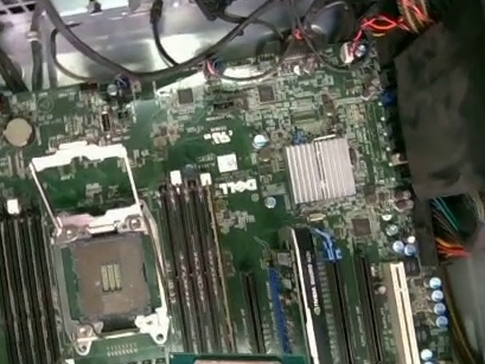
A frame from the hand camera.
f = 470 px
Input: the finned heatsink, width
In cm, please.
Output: 4.5
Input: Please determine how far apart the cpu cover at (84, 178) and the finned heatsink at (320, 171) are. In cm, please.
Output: 16.8
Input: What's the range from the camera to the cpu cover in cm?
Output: 34.0
